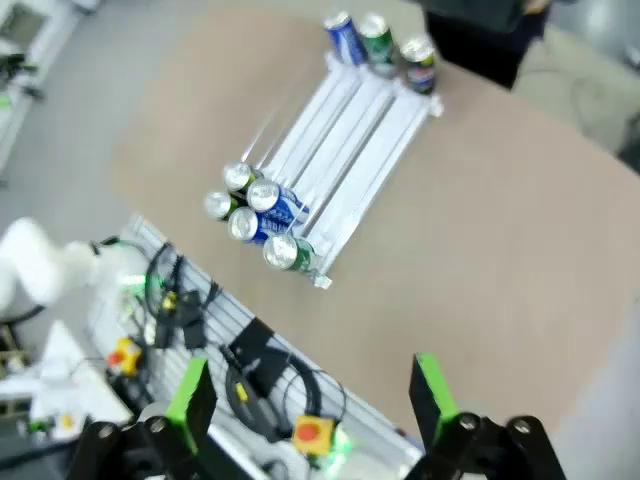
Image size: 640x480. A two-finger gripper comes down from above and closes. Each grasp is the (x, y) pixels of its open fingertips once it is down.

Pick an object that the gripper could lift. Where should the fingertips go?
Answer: [[282, 277], [289, 228]]

